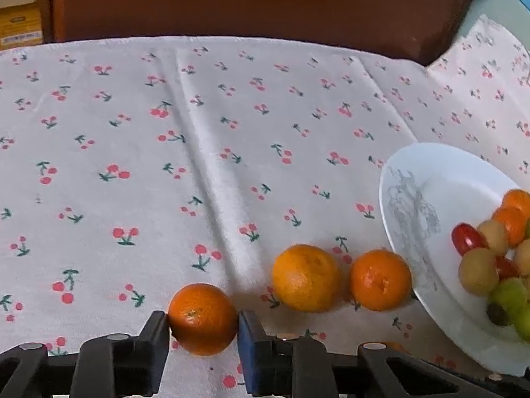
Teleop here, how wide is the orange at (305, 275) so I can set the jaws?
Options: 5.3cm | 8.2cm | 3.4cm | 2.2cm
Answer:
3.4cm
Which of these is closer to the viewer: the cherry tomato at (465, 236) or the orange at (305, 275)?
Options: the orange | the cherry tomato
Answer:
the orange
